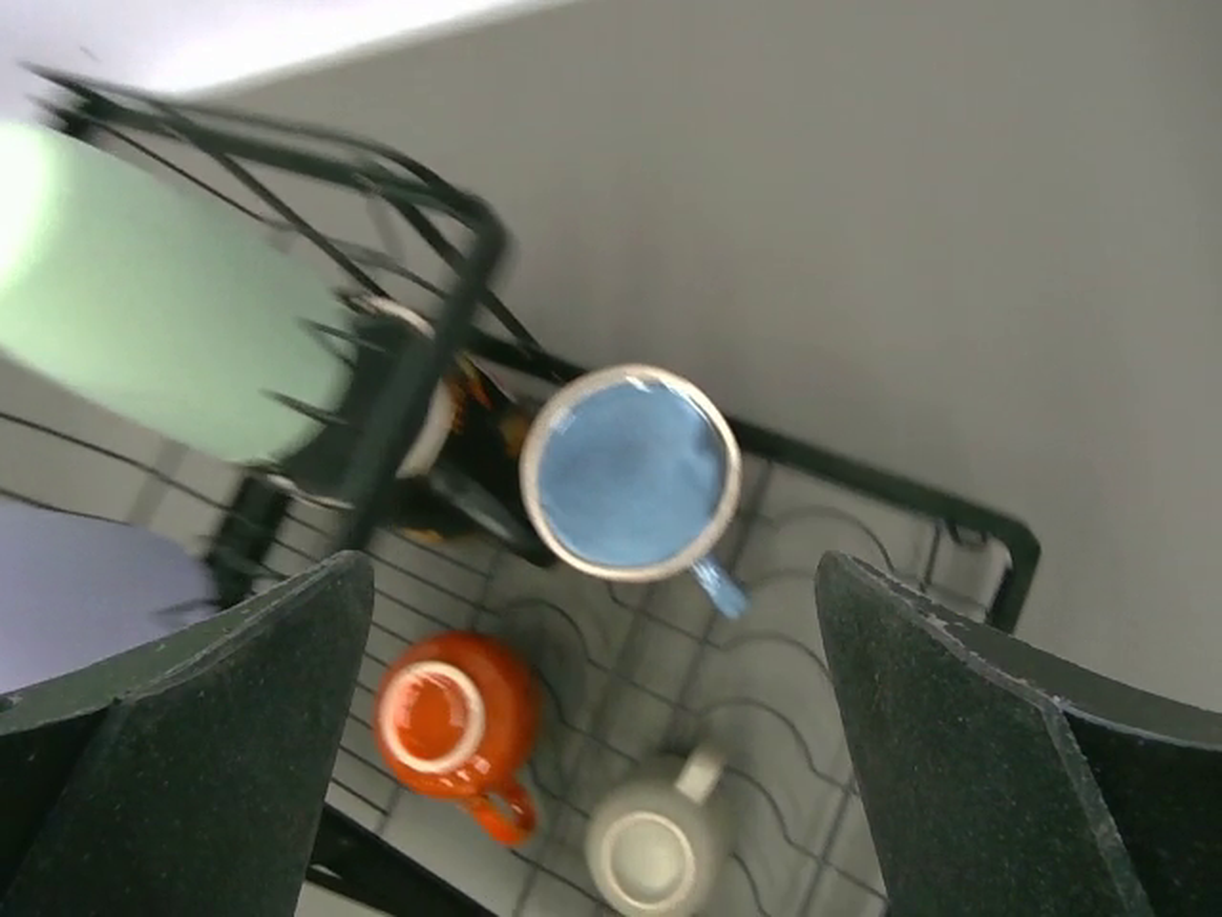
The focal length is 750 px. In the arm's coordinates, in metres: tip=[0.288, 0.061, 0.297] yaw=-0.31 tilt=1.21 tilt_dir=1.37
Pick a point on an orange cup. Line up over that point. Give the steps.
Orange cup: at (455, 711)
Spot straight below the gripper: (735, 655)
Gap right in the picture: about -0.125 m
Gap up in the picture: about -0.029 m
Picture right, in the arm's axes = (cos(yaw), sin(yaw)) = (cos(-0.31), sin(-0.31)) = (0.952, -0.305)
Picture up, in the arm's axes = (-sin(yaw), cos(yaw)) = (0.305, 0.952)
Move = gap right * picture right + gap up * picture up = -0.125 * (0.952, -0.305) + (-0.029) * (0.305, 0.952) = (-0.128, 0.011) m
Target = tip + move = (0.288, 0.061) + (-0.128, 0.011) = (0.160, 0.072) m
Distance to move = sqrt((-0.128)^2 + 0.011^2) = 0.128 m
Lined up before the move (within 0.02 m)? 0.128 >= 0.02, so no
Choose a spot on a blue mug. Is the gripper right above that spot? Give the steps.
Blue mug: at (631, 453)
Spot straight below the gripper: (735, 655)
Gap right in the picture: about -0.033 m
Gap up in the picture: about 0.082 m
Picture right, in the arm's axes = (cos(yaw), sin(yaw)) = (cos(-0.31), sin(-0.31)) = (0.952, -0.305)
Picture up, in the arm's axes = (-sin(yaw), cos(yaw)) = (0.305, 0.952)
Move = gap right * picture right + gap up * picture up = -0.033 * (0.952, -0.305) + 0.082 * (0.305, 0.952) = (-0.006, 0.088) m
Target = tip + move = (0.288, 0.061) + (-0.006, 0.088) = (0.282, 0.149) m
Distance to move = sqrt((-0.006)^2 + 0.088^2) = 0.088 m
Lined up (within 0.02 m)? 0.088 >= 0.02, so no
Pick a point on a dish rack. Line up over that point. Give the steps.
Dish rack: at (642, 673)
Spot straight below the gripper: (735, 655)
Gap right in the picture: about -0.050 m
Gap up in the picture: about -0.009 m
Picture right, in the arm's axes = (cos(yaw), sin(yaw)) = (cos(-0.31), sin(-0.31)) = (0.952, -0.305)
Picture up, in the arm's axes = (-sin(yaw), cos(yaw)) = (0.305, 0.952)
Move = gap right * picture right + gap up * picture up = -0.050 * (0.952, -0.305) + (-0.009) * (0.305, 0.952) = (-0.050, 0.007) m
Target = tip + move = (0.288, 0.061) + (-0.050, 0.007) = (0.238, 0.068) m
Distance to move = sqrt((-0.050)^2 + 0.007^2) = 0.050 m
Lined up before the move (within 0.02 m)? 0.050 >= 0.02, so no
